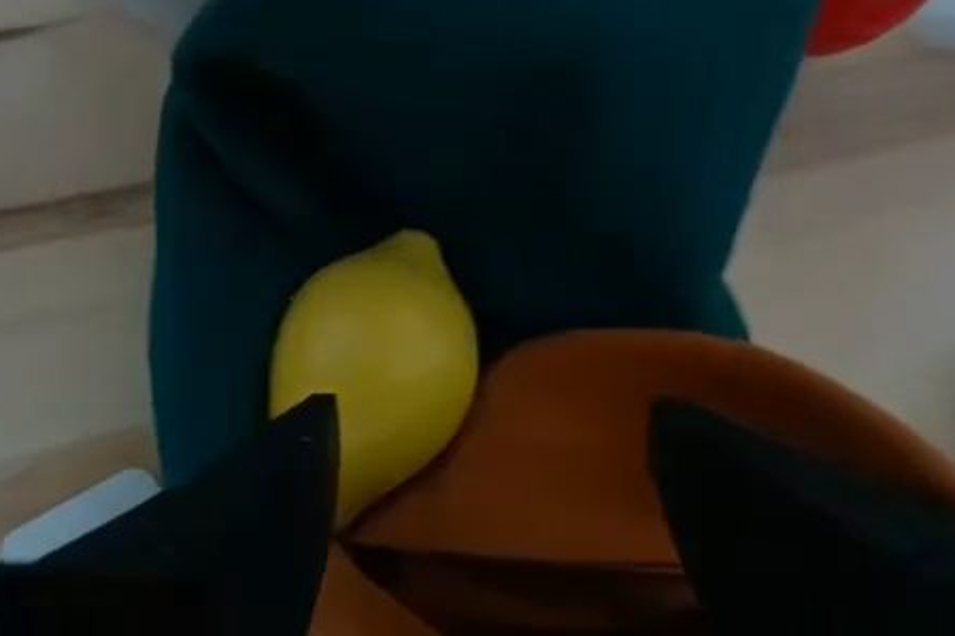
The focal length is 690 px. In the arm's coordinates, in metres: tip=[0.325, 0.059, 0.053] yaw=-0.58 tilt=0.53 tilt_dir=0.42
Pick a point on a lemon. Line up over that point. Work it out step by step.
Lemon: at (375, 360)
Spot straight below the gripper: (456, 426)
Offset right in the image: about -0.017 m
Offset up in the image: about 0.013 m
Image right, in the arm's axes = (cos(yaw), sin(yaw)) = (cos(-0.58), sin(-0.58)) = (0.836, -0.548)
Image up, in the arm's axes = (-sin(yaw), cos(yaw)) = (0.548, 0.836)
Move = offset right * image right + offset up * image up = -0.017 * (0.836, -0.548) + 0.013 * (0.548, 0.836) = (-0.007, 0.020) m
Target = tip + move = (0.325, 0.059) + (-0.007, 0.020) = (0.318, 0.079) m
Distance to move = sqrt((-0.007)^2 + 0.020^2) = 0.021 m
Lined up to begin with (within 0.02 m)? 0.021 >= 0.02, so no
